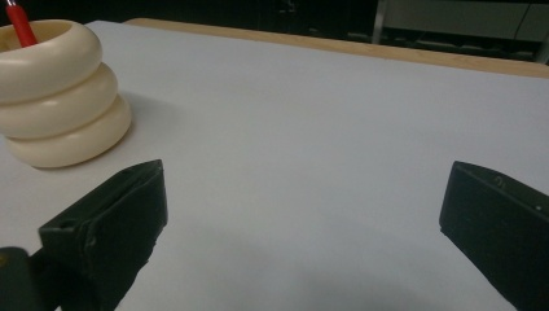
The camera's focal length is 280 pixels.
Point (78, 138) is 1 inch above the work surface.
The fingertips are 3 inches off the work surface.
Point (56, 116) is 2 inches above the work surface.
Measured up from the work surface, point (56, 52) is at 4 inches.
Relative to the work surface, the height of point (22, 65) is 4 inches.
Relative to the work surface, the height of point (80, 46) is 4 inches.
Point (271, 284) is 0 inches above the work surface.
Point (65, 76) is 3 inches above the work surface.
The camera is 6 inches above the work surface.
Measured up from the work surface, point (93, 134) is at 1 inch.
